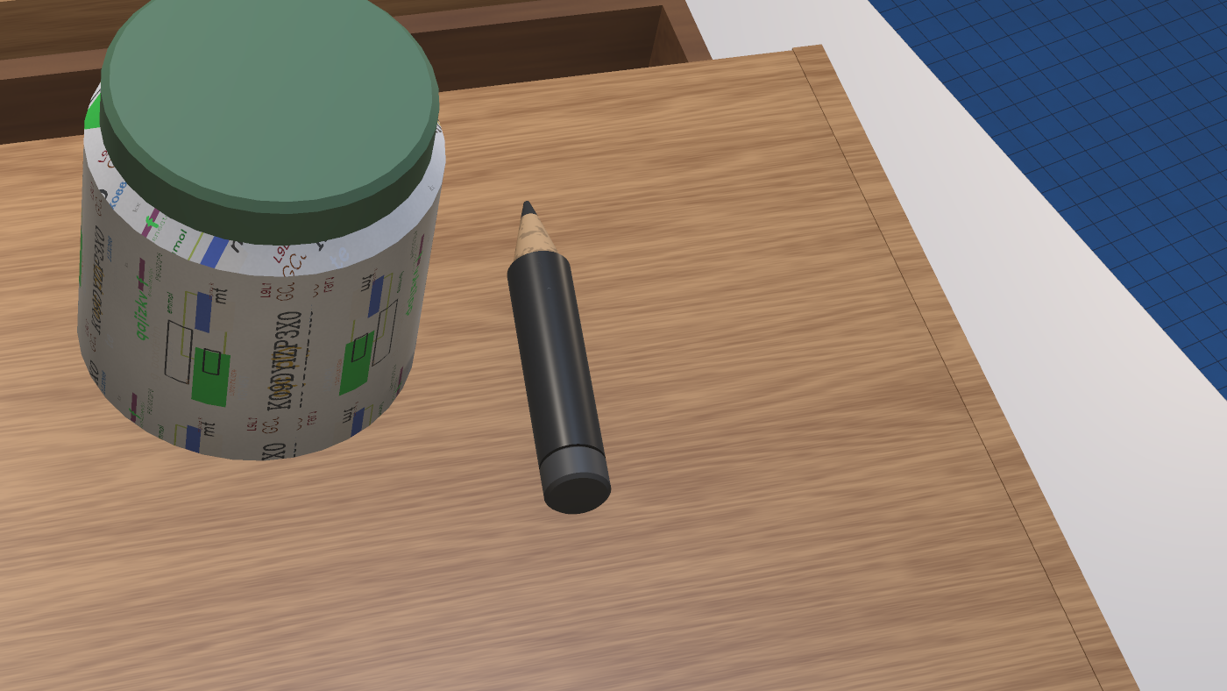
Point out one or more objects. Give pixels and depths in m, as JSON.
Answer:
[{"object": "marker", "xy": [556, 373], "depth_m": 0.799}]

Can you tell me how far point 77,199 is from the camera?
2.741ft

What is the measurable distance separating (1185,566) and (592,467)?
66.1 cm

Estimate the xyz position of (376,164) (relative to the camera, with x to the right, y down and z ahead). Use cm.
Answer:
(-5.6, -4.3, 72.8)

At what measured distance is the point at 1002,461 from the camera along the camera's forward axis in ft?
2.71

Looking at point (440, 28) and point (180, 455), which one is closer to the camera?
point (180, 455)

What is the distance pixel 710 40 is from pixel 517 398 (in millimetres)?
767

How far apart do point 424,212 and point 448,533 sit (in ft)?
0.28

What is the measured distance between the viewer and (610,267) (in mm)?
849

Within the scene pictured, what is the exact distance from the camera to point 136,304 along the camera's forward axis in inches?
29.47

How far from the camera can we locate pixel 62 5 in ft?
2.97

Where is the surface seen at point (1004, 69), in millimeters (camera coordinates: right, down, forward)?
(314, -221, 2483)

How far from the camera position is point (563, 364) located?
2.629ft

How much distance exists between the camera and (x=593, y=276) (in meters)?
0.85

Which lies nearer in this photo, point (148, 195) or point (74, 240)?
point (148, 195)

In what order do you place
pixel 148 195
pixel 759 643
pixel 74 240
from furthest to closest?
pixel 74 240
pixel 759 643
pixel 148 195

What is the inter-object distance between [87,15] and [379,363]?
0.20m

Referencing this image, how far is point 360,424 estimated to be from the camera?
2.588 ft
